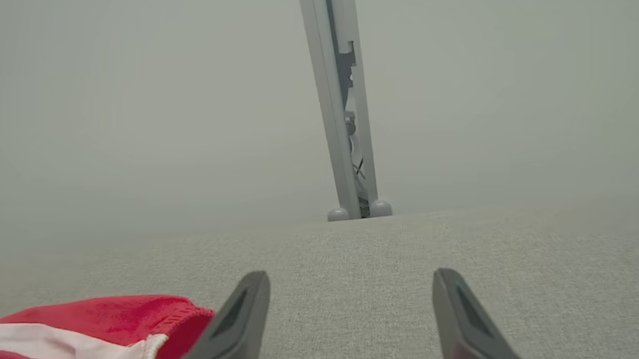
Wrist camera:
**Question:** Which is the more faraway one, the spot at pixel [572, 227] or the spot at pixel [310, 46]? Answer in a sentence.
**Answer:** Between the spot at pixel [310, 46] and the spot at pixel [572, 227], the one that lies farther from the camera is the spot at pixel [310, 46].

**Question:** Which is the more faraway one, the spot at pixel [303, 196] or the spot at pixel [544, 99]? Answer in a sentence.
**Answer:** Between the spot at pixel [544, 99] and the spot at pixel [303, 196], the one that lies farther from the camera is the spot at pixel [303, 196].

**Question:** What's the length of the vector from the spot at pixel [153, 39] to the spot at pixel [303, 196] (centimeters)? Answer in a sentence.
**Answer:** distance from the spot at pixel [153, 39] to the spot at pixel [303, 196] is roughly 33.1 cm

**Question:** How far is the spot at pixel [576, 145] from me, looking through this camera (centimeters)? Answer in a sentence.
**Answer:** From where the picture was taken, the spot at pixel [576, 145] is about 64.4 cm away.

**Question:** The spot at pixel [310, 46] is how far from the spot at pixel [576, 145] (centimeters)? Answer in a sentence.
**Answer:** As the crow flies, the spot at pixel [576, 145] to the spot at pixel [310, 46] is 45.1 cm.

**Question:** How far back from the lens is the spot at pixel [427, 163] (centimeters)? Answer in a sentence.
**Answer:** The spot at pixel [427, 163] is at a depth of 69.5 cm.

